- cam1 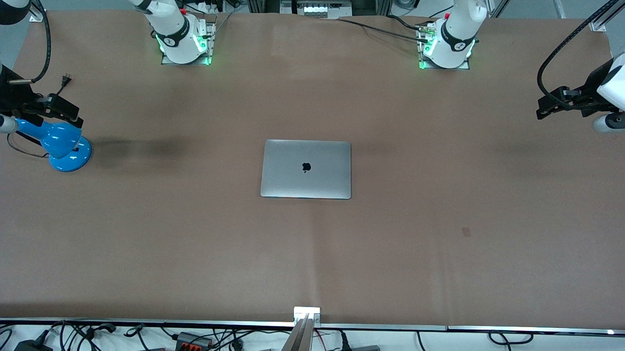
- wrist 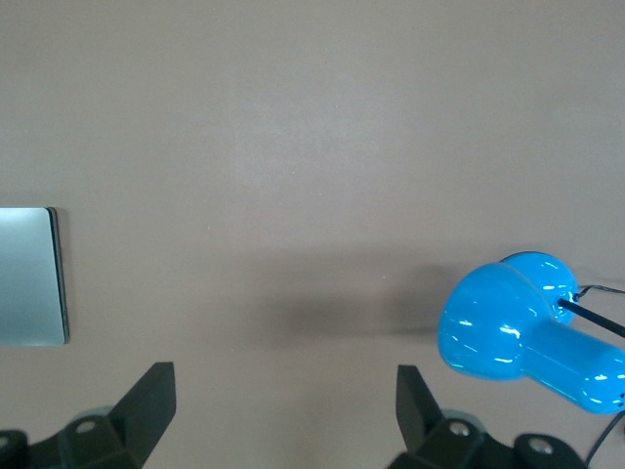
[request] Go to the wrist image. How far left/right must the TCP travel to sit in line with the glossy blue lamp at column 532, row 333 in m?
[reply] 0.19m right, roughly.
